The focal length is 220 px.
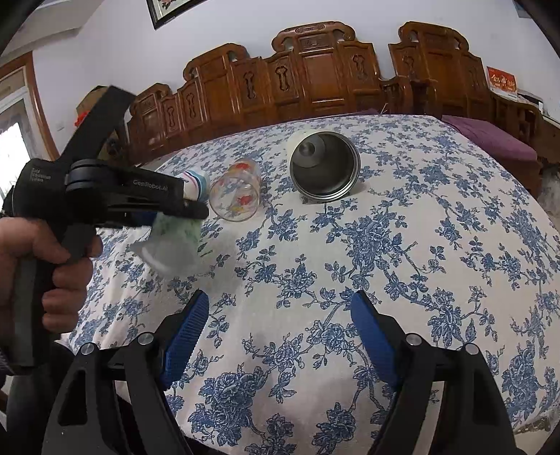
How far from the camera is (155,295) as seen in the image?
0.223 metres

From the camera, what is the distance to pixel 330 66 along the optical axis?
1.069 meters

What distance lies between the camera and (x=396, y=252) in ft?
0.631

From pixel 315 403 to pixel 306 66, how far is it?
4.910 ft

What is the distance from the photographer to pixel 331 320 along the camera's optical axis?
15.8 cm

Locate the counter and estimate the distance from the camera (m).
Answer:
(389,246), 0.201 m

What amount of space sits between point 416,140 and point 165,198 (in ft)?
1.619

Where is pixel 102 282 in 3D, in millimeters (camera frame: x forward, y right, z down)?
(269, -290, 86)

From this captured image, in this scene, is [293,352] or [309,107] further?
[309,107]

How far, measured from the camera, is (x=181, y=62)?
124.4 centimetres

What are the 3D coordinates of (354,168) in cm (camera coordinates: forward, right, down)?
(27.2, 9.7, -7.7)

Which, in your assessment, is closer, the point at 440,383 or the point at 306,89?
the point at 440,383

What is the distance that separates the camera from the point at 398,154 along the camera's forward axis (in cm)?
35.8

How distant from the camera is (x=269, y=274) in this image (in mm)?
211

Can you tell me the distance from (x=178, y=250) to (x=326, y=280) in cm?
13.7

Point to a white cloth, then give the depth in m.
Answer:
[353, 282], 0.181 m

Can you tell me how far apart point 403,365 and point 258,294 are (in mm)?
150

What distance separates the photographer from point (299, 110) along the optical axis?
1.248 m

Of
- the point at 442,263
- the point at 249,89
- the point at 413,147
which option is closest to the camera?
the point at 442,263
